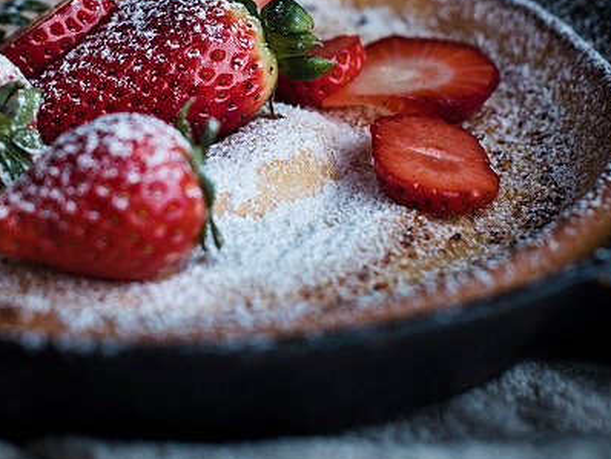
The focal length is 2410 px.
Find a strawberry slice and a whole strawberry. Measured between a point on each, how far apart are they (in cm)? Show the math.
Strawberry slice: at (421, 77), depth ≈ 51.3 cm
Whole strawberry: at (183, 56), depth ≈ 47.0 cm
Difference across the image ≈ 5.2 cm
Depth difference = 51.3 - 47.0 = 4.3 cm
Distance = √(difference across the image² + depth difference²) = √(5.2² + 4.3²) = 6.7 cm
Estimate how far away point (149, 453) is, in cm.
42.1
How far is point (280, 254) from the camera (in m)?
0.455
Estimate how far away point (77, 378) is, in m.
0.412
